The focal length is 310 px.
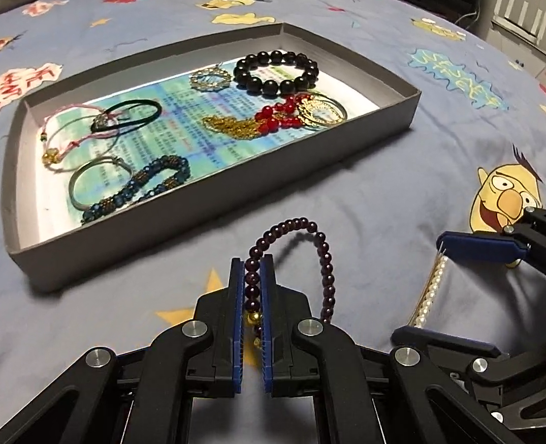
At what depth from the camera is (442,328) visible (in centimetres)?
14.8

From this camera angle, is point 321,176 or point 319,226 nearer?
point 319,226

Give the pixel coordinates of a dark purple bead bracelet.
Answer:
(322,248)

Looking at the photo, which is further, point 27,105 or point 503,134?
point 503,134

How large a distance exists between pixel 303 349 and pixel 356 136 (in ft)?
0.508

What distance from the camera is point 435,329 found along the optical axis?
0.147 metres

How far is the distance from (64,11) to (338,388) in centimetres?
84.3

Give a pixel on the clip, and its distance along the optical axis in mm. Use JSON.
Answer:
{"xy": [430, 287], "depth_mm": 157}

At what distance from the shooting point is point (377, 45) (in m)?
0.380

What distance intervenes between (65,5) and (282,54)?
2.269 ft

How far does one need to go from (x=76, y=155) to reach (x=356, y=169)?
0.199 meters

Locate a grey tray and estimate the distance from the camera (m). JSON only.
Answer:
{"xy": [132, 234], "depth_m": 0.137}

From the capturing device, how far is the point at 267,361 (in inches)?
2.93

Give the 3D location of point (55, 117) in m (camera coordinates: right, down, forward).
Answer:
(-0.197, -0.090, 0.221)

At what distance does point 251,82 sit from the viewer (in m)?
0.253

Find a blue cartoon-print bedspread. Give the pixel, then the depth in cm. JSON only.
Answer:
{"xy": [430, 170], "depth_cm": 20.7}

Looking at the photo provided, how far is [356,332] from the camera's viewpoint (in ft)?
0.466

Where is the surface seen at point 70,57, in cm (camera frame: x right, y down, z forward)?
(-26.8, -21.2, 30.8)

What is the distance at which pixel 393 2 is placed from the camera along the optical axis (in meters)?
0.675

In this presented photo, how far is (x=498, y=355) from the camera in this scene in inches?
4.03

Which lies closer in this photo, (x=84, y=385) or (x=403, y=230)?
(x=84, y=385)
